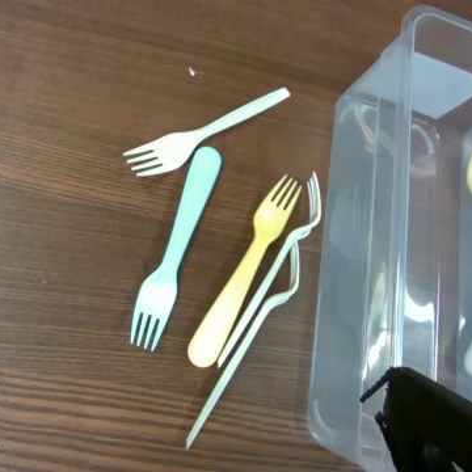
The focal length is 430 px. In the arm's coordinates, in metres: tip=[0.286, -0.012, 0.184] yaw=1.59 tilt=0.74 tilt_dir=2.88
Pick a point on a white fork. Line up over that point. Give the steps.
White fork: at (167, 151)
Going straight down, the gripper lands at: (108, 357)
Offset right in the image ≈ 0.037 m
Offset up in the image ≈ 0.150 m
Image right, in the arm's axes = (cos(yaw), sin(yaw)) = (cos(1.59), sin(1.59)) = (-0.019, 1.000)
Image up, in the arm's axes = (-sin(yaw), cos(yaw)) = (-1.000, -0.019)
Move = offset right × image right + offset up × image up = 0.037 × (-0.019, 1.000) + 0.150 × (-1.000, -0.019) = (-0.151, 0.034) m
New position = tip + move = (0.286, -0.012) + (-0.151, 0.034) = (0.135, 0.022) m
Length of the move = √((-0.151)² + 0.034²) = 0.155 m
Lined up before the move (within 0.02 m)? 0.155 ≥ 0.02, so no
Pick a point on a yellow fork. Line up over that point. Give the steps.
Yellow fork: at (275, 209)
Going straight down, the gripper lands at: (108, 357)
Offset right in the image ≈ 0.124 m
Offset up in the image ≈ 0.113 m
Image right, in the arm's axes = (cos(yaw), sin(yaw)) = (cos(1.59), sin(1.59)) = (-0.019, 1.000)
Image up, in the arm's axes = (-sin(yaw), cos(yaw)) = (-1.000, -0.019)
Move = offset right × image right + offset up × image up = 0.124 × (-0.019, 1.000) + 0.113 × (-1.000, -0.019) = (-0.115, 0.122) m
New position = tip + move = (0.286, -0.012) + (-0.115, 0.122) = (0.171, 0.110) m
Length of the move = √((-0.115)² + 0.122²) = 0.168 m
Lined up before the move (within 0.02 m)? 0.168 ≥ 0.02, so no
